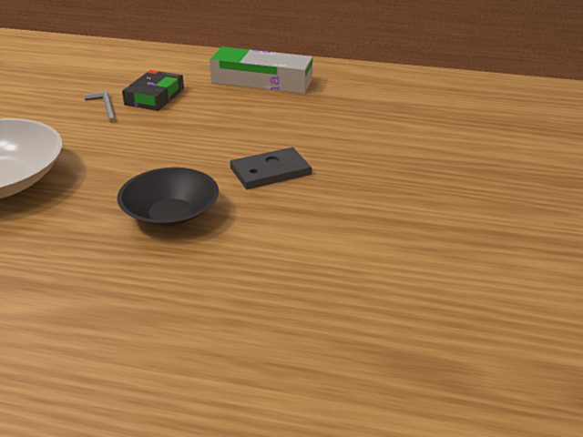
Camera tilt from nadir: 54 degrees
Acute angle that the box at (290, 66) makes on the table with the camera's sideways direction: 14 degrees
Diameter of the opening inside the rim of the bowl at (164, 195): 7.4 cm
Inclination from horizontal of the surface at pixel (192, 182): 42 degrees
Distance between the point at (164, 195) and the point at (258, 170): 8.7 cm
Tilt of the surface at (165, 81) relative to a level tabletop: 1 degree
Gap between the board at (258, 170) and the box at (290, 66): 13.8 cm
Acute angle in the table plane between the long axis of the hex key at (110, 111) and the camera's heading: 20 degrees
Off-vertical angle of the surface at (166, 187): 50 degrees
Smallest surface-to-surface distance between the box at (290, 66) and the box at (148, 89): 3.4 cm
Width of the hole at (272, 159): 1.3 cm
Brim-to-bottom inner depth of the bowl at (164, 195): 1.7 cm
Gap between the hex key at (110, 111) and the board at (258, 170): 15.3 cm
